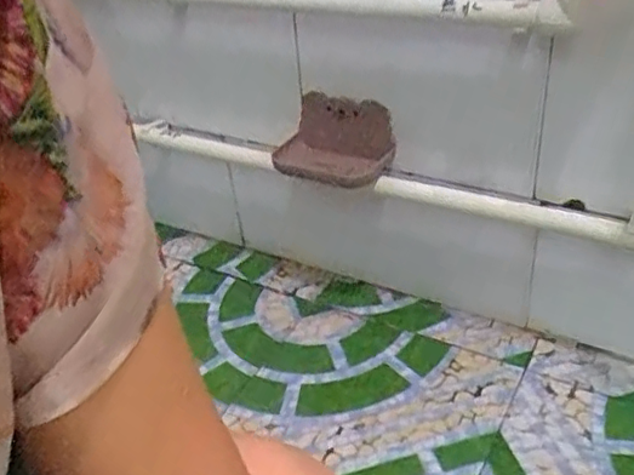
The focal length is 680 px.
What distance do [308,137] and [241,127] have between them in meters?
0.088

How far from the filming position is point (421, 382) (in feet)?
2.690

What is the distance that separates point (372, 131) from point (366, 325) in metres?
0.261

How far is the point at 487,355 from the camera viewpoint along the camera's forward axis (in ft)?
2.743

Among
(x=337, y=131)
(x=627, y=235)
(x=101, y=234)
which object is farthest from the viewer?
(x=337, y=131)

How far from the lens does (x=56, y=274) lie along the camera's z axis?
7.63 inches

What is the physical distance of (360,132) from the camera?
0.819 metres

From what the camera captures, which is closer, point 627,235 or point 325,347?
point 627,235

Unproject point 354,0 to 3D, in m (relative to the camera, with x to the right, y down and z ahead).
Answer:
(0.040, -0.251, 0.722)

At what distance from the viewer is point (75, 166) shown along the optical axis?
0.636 feet

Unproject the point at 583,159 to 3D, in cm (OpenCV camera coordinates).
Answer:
(33.3, -9.8, 84.9)

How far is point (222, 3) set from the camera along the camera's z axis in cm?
83.8

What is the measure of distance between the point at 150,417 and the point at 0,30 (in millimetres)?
148

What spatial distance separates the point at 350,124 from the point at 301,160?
7.6 centimetres

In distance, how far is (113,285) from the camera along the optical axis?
0.210 meters

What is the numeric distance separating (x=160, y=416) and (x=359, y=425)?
1.793 feet

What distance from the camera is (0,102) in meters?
0.172

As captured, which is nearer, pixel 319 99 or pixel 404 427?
pixel 404 427

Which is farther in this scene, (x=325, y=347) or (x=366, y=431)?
(x=325, y=347)

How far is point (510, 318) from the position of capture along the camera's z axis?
887mm

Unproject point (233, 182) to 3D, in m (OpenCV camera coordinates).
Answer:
(-0.123, -0.081, 1.003)

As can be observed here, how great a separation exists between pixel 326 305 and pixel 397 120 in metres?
0.269

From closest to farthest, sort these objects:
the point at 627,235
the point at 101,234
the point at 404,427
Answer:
the point at 101,234 → the point at 627,235 → the point at 404,427
